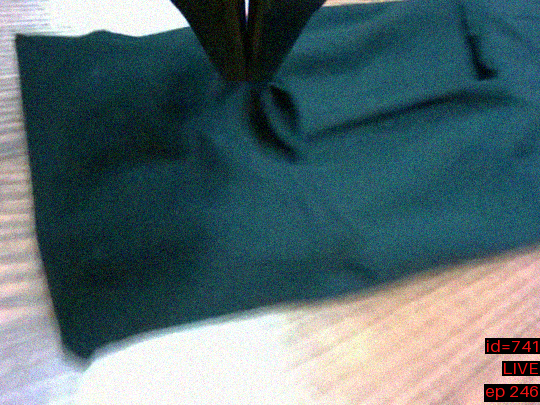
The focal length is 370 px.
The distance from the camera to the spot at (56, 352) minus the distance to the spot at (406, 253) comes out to -64 millimeters.
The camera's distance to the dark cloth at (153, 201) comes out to 168 millimeters.
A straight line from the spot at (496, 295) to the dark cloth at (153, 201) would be 204 millimeters long.
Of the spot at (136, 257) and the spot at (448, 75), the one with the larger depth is the spot at (448, 75).
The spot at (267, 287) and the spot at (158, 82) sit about 117 millimeters from each other.
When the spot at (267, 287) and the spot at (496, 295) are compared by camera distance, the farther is the spot at (496, 295).
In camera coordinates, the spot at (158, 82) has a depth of 184 millimeters.
